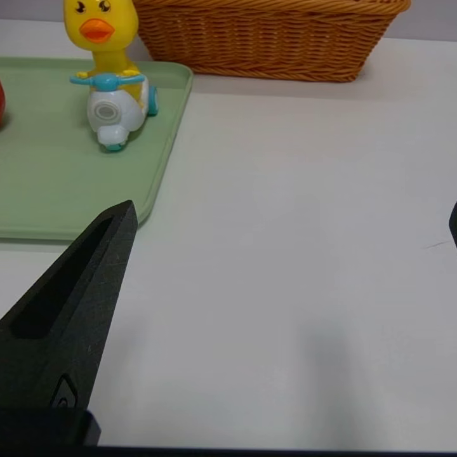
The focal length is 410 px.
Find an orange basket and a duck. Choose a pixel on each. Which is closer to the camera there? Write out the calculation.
Orange basket: pixel (305, 40), depth ≈ 40.5 cm
Duck: pixel (99, 19), depth ≈ 28.0 cm
Compare the depths: 28.0 < 40.5
Closer to the camera: duck
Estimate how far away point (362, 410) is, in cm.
18.7
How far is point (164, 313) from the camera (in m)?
0.223
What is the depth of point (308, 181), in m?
0.315
